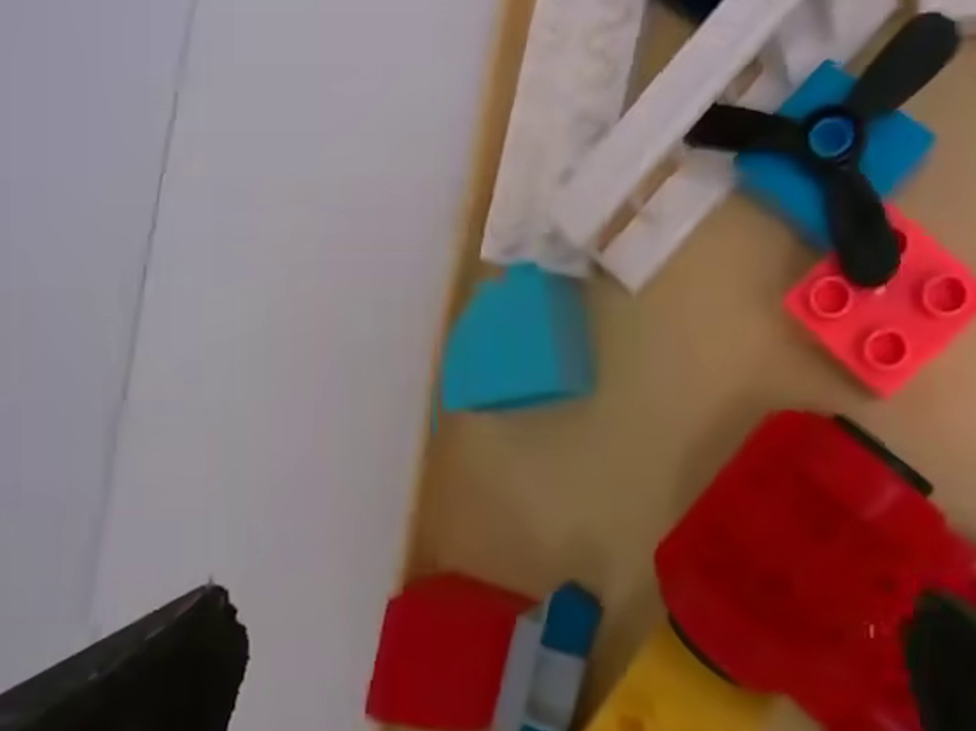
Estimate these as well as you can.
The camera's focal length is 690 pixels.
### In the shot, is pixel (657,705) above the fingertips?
Nope.

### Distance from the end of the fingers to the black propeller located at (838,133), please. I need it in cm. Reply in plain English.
The distance from the fingertips to the black propeller located at (838,133) is 12.4 cm.

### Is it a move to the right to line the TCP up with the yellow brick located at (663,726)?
yep

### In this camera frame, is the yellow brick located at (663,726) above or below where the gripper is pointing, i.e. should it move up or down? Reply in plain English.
Pointing the TCP at the yellow brick located at (663,726) means moving it in the image down.

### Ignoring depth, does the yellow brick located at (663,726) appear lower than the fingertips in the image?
Yep.

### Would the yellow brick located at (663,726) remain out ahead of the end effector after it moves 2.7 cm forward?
yep

